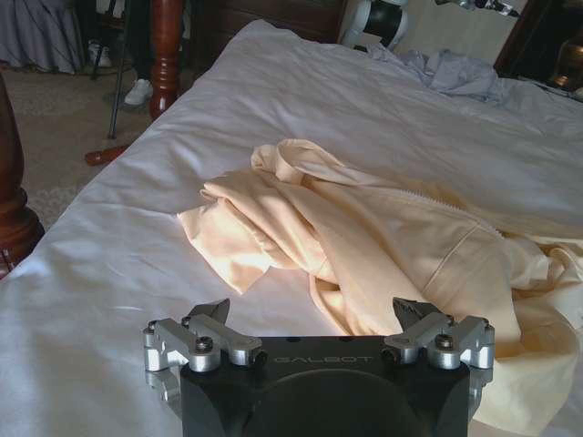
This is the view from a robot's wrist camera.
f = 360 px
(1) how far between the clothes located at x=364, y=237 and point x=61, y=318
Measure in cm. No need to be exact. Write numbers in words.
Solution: twenty-five centimetres
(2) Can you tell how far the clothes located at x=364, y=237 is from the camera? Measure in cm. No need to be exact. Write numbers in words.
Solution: thirty-two centimetres
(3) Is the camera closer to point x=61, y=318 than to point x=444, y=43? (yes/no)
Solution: yes
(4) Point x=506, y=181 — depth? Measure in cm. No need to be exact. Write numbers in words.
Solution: seventy-two centimetres
